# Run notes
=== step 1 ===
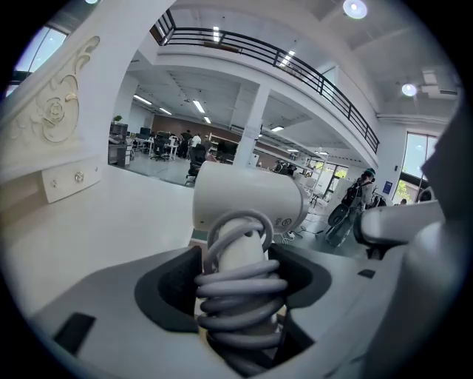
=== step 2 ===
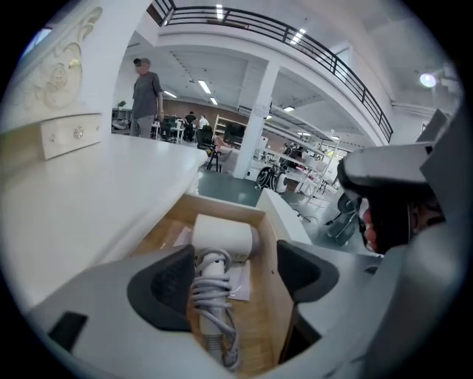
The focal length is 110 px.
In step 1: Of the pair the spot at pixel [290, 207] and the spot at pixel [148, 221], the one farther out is the spot at pixel [148, 221].
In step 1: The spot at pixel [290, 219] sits four inches from the camera.
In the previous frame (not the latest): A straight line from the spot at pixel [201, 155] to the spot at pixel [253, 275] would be one hundred thirty-seven inches long.
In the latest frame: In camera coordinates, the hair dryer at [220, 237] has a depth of six inches.
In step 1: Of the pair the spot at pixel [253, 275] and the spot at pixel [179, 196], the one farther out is the spot at pixel [179, 196].
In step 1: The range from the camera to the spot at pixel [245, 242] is three inches.
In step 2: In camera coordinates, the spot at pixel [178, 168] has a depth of seven inches.
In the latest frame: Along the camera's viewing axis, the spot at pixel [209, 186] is sixty-eight inches out.
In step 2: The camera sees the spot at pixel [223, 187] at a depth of seventy-three inches.
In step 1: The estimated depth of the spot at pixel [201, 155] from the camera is one hundred twenty-seven inches.
